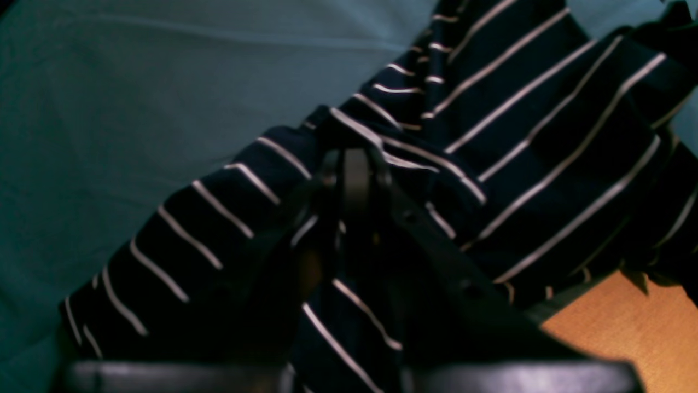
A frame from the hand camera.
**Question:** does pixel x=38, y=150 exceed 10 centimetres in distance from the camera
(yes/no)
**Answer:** yes

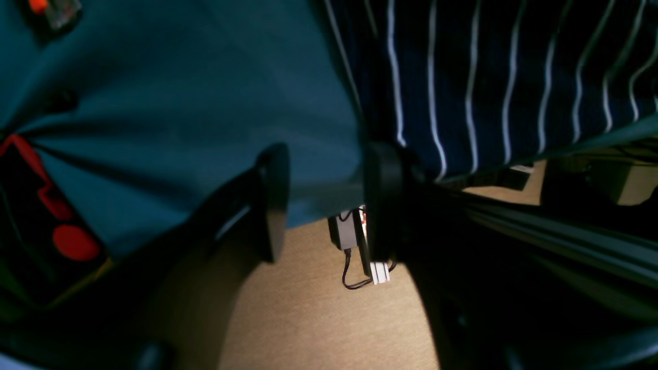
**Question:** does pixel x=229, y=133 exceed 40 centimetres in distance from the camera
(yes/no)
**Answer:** no

